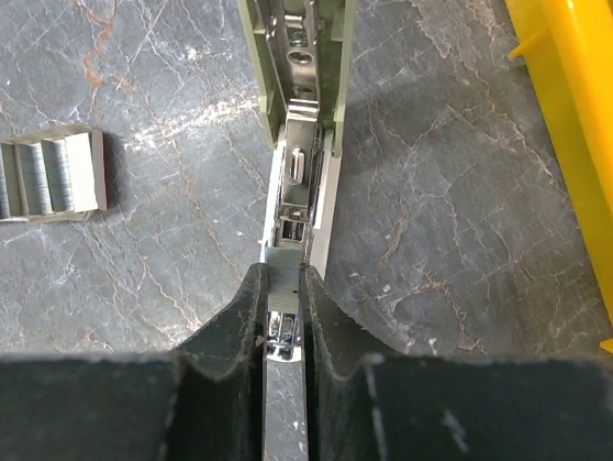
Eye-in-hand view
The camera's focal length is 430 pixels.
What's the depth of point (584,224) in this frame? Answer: 7.0 in
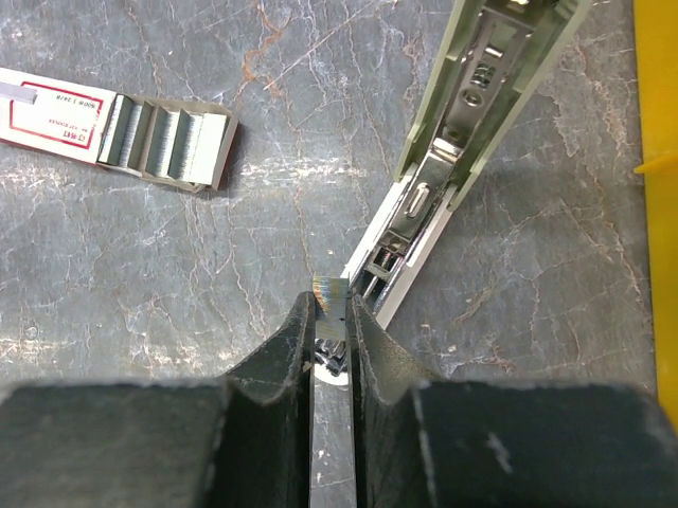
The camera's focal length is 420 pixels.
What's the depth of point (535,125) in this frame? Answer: 7.6 in
